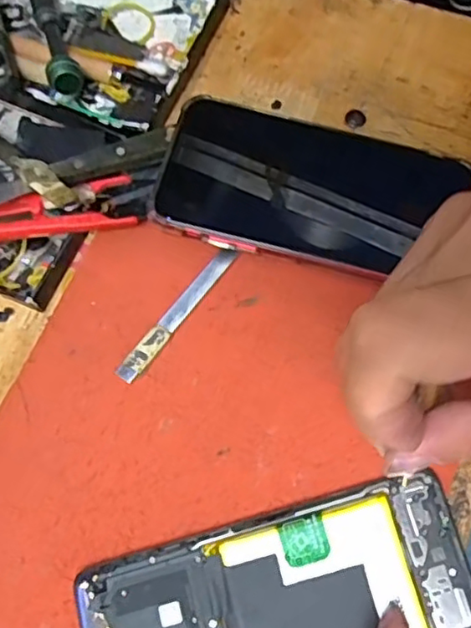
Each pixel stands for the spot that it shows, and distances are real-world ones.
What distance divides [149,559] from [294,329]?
0.396 ft

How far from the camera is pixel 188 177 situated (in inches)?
11.76

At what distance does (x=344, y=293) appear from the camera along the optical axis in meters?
0.289

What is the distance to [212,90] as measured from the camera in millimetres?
343

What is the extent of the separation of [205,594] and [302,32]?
0.969 ft

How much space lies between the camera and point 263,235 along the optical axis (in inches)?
11.36

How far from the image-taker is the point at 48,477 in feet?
0.915

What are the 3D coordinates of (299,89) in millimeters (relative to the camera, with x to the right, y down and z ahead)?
(37, -119, 340)

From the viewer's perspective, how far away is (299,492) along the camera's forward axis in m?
0.264

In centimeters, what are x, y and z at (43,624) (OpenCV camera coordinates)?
(-8.1, 13.3, 25.9)

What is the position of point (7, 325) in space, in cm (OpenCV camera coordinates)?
(-10.9, 0.8, 31.1)

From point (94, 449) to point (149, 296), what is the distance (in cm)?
7.6

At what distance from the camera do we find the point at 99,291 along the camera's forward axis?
1.012 ft

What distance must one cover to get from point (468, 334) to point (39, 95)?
28.1 cm

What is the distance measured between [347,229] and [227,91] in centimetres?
11.3

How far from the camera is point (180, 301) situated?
11.81 inches

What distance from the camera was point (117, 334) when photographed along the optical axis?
298 millimetres

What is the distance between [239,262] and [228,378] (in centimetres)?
5.9
